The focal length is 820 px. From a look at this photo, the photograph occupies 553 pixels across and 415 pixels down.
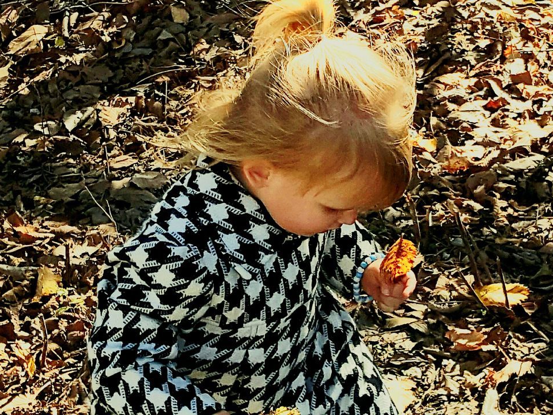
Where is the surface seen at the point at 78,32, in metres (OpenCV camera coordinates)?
(-1.03, -0.91, 4.22)

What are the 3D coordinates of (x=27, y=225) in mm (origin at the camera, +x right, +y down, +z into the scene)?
(-977, 69, 3194)

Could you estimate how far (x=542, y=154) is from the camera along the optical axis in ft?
10.9

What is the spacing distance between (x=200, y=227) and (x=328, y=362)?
24.6 inches

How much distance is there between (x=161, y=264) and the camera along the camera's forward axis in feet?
5.76

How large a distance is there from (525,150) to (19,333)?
2089mm

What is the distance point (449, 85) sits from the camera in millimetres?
3727

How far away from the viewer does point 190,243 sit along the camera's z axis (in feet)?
5.92

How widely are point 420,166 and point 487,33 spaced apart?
3.37ft

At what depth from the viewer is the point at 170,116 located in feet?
12.2

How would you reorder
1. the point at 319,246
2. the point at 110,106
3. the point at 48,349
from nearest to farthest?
1. the point at 319,246
2. the point at 48,349
3. the point at 110,106

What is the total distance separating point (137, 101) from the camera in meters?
3.80

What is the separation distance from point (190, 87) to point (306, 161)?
2.33 metres

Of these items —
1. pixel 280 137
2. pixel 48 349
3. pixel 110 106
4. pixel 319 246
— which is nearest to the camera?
pixel 280 137

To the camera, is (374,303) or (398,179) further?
(374,303)

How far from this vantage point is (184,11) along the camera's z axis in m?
4.32

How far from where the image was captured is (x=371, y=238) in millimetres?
2298

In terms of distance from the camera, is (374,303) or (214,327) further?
(374,303)

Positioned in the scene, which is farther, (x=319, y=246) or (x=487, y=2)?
(x=487, y=2)

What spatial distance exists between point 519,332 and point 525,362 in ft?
0.40

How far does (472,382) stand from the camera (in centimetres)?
259

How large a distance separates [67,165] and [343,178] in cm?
211

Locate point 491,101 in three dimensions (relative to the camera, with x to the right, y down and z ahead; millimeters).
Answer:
(952, -469, 3621)
